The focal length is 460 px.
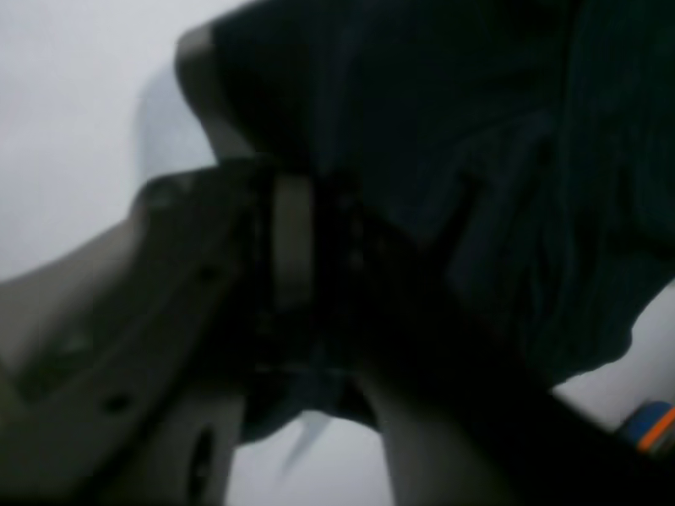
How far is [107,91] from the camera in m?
0.09

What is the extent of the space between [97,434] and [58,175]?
0.213ft

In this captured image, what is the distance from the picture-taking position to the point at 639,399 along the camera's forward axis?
1.585 ft

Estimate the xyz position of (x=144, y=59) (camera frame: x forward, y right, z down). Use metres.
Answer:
(0.094, -0.041, -0.041)

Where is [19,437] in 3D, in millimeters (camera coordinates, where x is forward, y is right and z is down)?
(48, -34, 20)

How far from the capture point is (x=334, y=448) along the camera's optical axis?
182mm

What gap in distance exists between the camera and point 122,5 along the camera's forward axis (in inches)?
3.47

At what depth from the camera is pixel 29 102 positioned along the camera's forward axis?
85 mm

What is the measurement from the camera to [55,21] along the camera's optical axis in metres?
0.08

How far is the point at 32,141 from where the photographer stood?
0.09 m

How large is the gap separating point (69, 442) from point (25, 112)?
0.222 ft

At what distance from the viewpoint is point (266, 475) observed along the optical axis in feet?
0.53

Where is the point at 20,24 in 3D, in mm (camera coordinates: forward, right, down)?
(79, -57, -41)

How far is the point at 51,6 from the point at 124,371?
0.07 meters

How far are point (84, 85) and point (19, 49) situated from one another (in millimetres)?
12

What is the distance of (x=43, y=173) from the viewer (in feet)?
0.30
